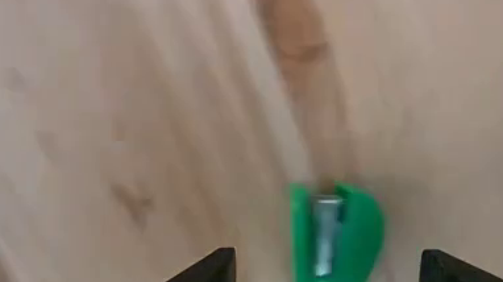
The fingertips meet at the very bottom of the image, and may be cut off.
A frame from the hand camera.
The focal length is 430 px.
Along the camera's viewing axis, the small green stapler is 4.4 inches out.
